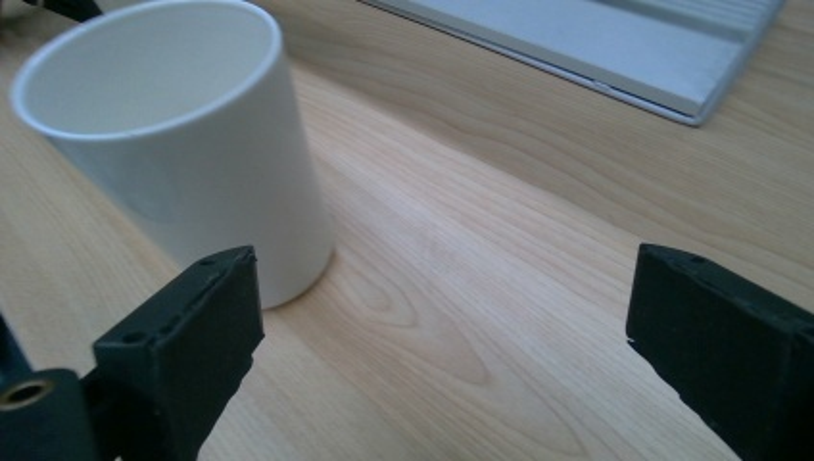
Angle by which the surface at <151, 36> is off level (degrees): 70°
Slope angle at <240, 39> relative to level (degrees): 81°
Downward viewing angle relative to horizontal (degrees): 54°
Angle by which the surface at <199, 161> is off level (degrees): 86°
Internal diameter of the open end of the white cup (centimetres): 6 centimeters
